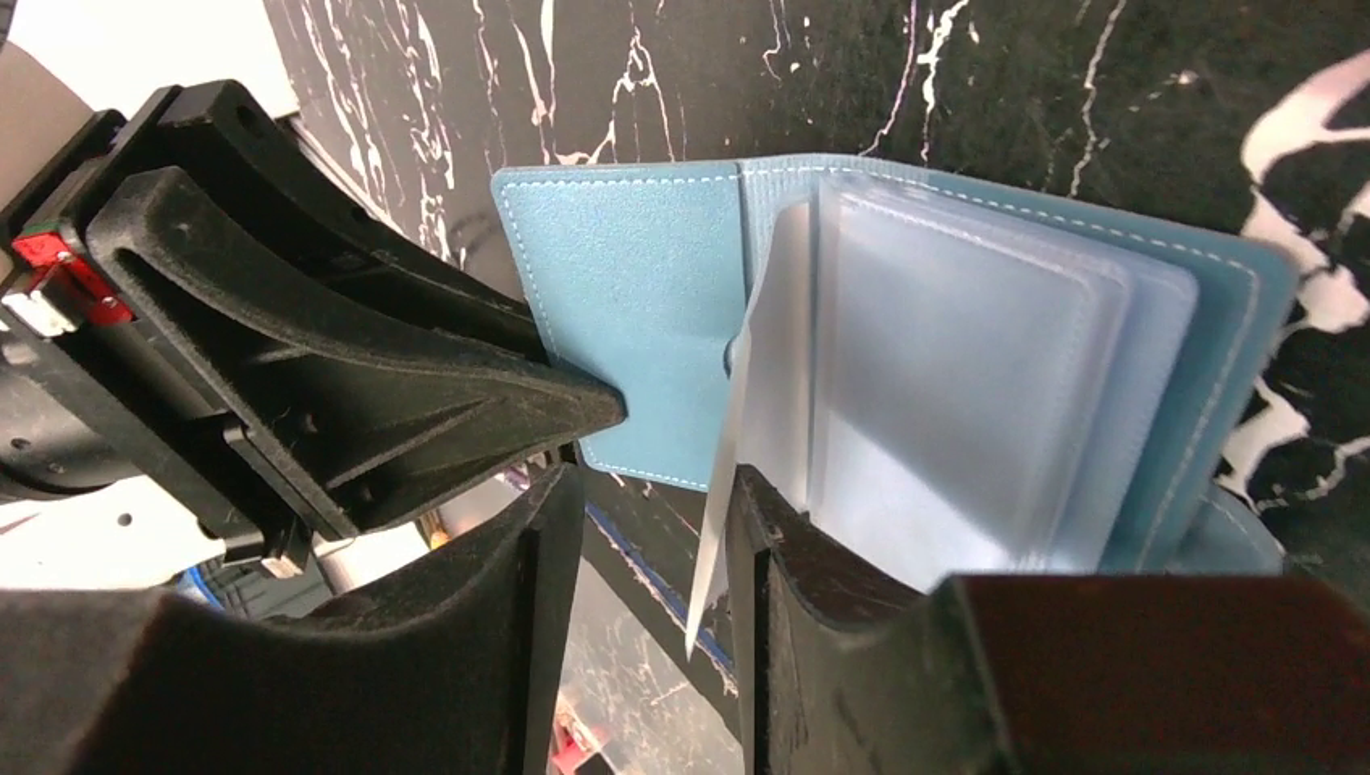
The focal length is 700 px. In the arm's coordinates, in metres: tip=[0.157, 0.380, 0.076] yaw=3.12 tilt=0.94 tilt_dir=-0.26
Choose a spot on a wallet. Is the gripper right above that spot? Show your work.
Wallet: pixel (1144, 299)
Going straight down, the gripper lands at: (757, 418)
Error right in the image: about 0.059 m
Error up in the image: about 0.053 m
Image right, in the arm's axes = (cos(yaw), sin(yaw)) = (cos(3.12), sin(3.12)) = (-1.000, 0.022)
Image up, in the arm's axes = (-sin(yaw), cos(yaw)) = (-0.022, -1.000)
Move = error right * image right + error up * image up = 0.059 * (-1.000, 0.022) + 0.053 * (-0.022, -1.000) = (-0.060, -0.052) m
Goal = tip + move = (0.157, 0.380) + (-0.060, -0.052) = (0.097, 0.328) m
Length of the move = sqrt((-0.060)^2 + (-0.052)^2) = 0.079 m
Lined up (within 0.02 m)? 0.079 >= 0.02, so no
